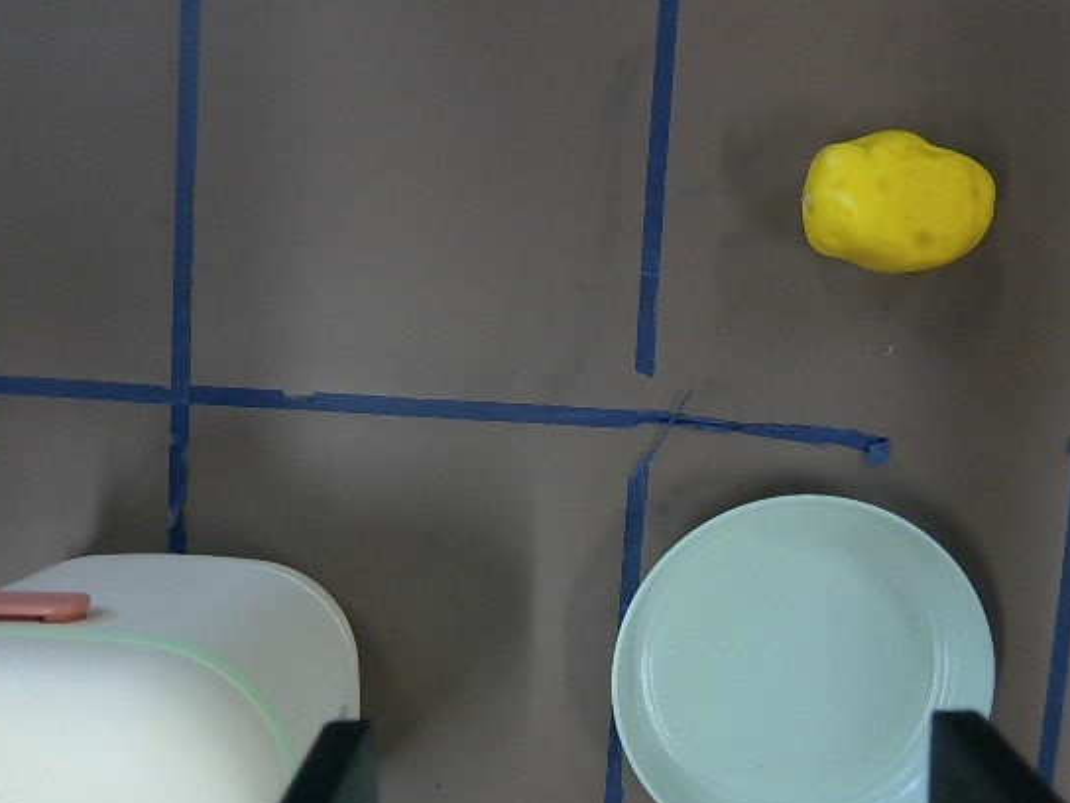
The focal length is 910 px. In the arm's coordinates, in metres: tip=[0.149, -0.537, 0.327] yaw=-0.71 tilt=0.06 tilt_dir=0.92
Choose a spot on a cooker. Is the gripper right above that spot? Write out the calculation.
Cooker: at (144, 723)
Where the gripper would land: (606, 493)
Offset right in the picture ~ -0.162 m
Offset up in the picture ~ -0.052 m
Picture right, in the arm's axes = (cos(yaw), sin(yaw)) = (cos(-0.71), sin(-0.71)) = (0.758, -0.652)
Picture up, in the arm's axes = (-sin(yaw), cos(yaw)) = (0.652, 0.758)
Move = offset right * picture right + offset up * picture up = -0.162 * (0.758, -0.652) + (-0.052) * (0.652, 0.758) = (-0.157, 0.066) m
Goal = tip + move = (0.149, -0.537) + (-0.157, 0.066) = (-0.008, -0.471) m
Length of the move = sqrt((-0.157)**2 + 0.066**2) = 0.170 m
Lined up (within 0.02 m)? 0.170 >= 0.02, so no
